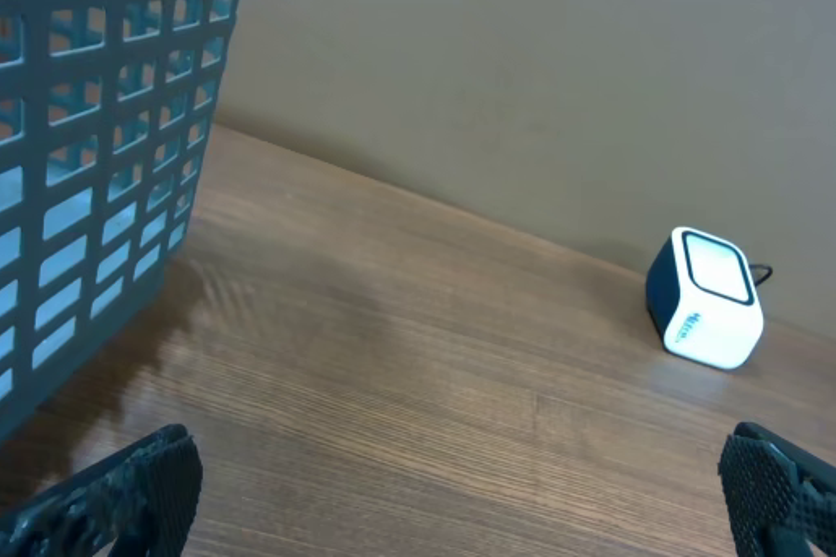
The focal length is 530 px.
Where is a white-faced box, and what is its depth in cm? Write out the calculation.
Position in the image: (702, 297)
Endpoints: (646, 278), (762, 317)
Span in the image = sqrt((762 - 646)^2 + (317 - 278)^2) = 122 px
True span: about 11.7 cm
Distance from the camera = focal length * true span / span in the image = 530 * 11.7 / 122 = 50.8 cm
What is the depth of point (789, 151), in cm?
56.9
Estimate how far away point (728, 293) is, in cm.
50.6
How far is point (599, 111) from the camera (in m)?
0.571
